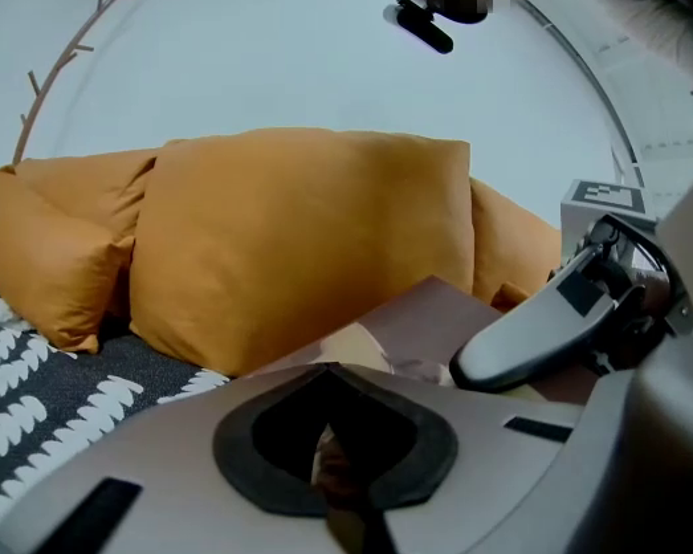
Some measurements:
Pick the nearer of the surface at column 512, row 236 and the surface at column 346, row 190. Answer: The surface at column 346, row 190
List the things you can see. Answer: Orange pillows, patterned cover, pale wall, gripper parts, square black-and-white marker, flat mauve item
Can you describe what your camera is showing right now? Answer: Several orange pillows rest against a pale wall on a dark, white-patterned cover, with parts of a gripper in the foreground and a flat mauve item behind it.
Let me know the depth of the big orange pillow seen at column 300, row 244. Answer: 187 mm
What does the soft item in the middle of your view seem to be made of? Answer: Smooth fabric
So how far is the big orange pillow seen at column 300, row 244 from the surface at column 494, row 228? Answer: 295 mm
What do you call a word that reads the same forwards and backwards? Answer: A palindrome
